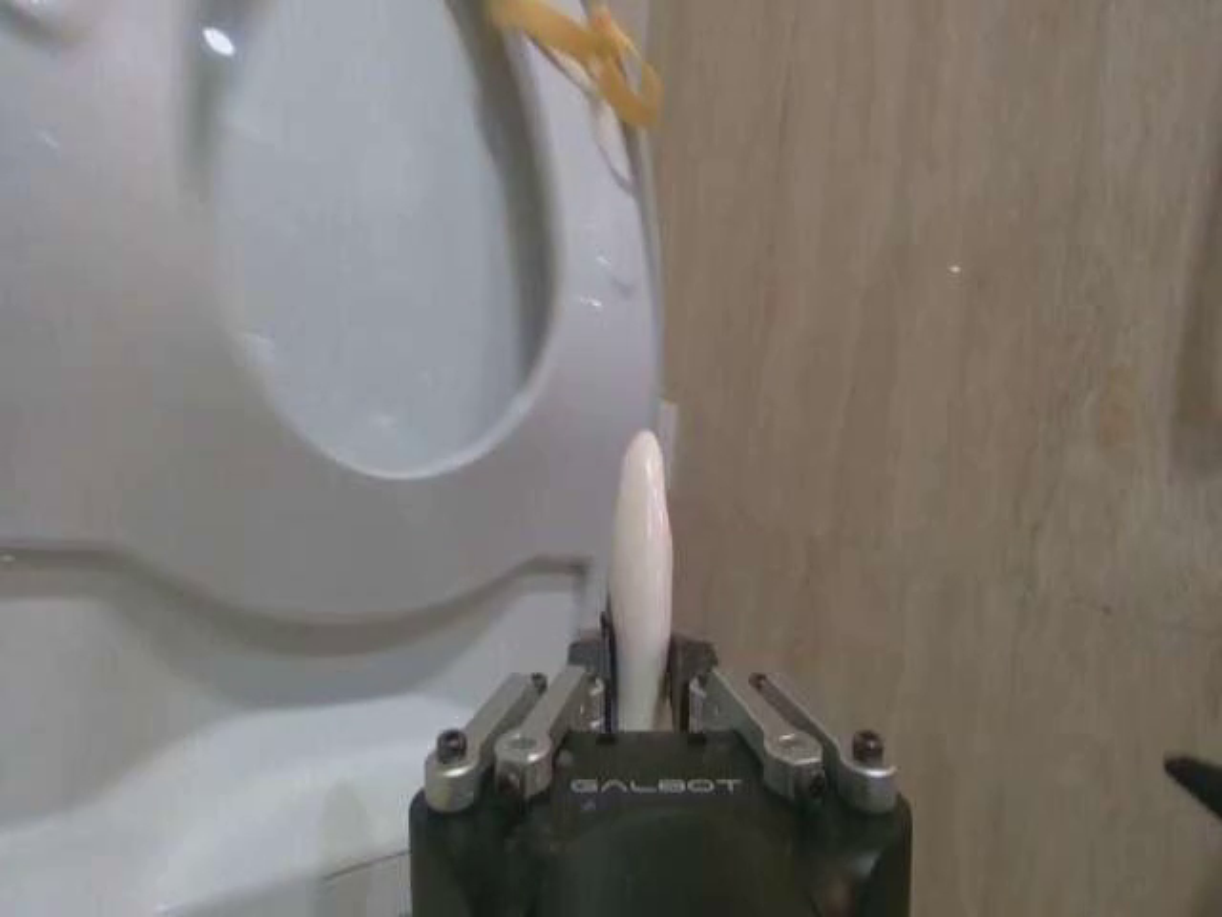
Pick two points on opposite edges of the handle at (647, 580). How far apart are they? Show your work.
True size ≈ 2.2 cm
Edges: (608, 580), (673, 580)
Apparent size = 673 − 608 = 65 px
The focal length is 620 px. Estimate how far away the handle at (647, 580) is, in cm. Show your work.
Distance from the camera = focal length × true size / apparent size = 620 × 2.2 / 65 = 21.0 cm
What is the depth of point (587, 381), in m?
0.404
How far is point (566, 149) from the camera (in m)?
0.419
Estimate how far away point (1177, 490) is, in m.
0.461
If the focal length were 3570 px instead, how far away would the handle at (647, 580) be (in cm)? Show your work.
Distance from the camera = focal length × true size / apparent size = 3570 × 2.2 / 65 = 120.8 cm
